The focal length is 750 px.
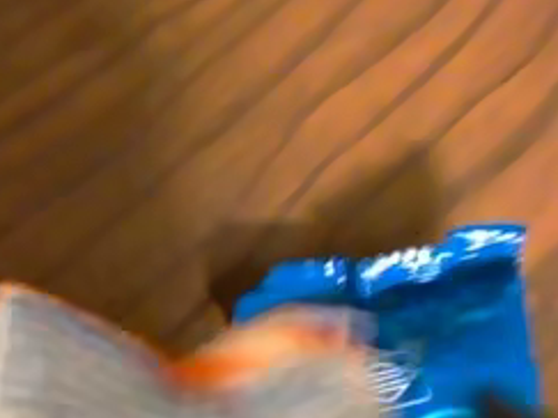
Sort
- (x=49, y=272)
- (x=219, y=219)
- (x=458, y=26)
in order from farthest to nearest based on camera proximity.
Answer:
(x=458, y=26) > (x=219, y=219) > (x=49, y=272)

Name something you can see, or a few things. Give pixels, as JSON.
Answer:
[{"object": "blue snack packet", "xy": [430, 400]}]

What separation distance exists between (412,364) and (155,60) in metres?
0.082

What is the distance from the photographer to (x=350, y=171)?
185 mm

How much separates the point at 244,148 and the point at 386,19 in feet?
0.176

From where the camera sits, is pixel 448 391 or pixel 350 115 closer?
pixel 448 391

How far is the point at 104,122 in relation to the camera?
154 mm

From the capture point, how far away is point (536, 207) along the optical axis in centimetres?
21.4

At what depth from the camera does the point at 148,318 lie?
157mm

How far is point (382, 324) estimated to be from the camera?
160 millimetres

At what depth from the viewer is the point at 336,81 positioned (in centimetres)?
18.5

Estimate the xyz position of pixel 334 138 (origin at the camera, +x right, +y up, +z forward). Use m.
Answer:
(0.012, 0.017, 0.184)

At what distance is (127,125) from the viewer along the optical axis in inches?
6.18

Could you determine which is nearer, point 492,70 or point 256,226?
point 256,226

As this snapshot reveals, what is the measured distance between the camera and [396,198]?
7.59 inches

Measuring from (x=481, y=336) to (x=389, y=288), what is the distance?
0.019 metres

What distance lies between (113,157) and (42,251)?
25mm

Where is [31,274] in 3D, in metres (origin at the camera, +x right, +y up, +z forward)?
(-0.049, -0.013, 0.144)
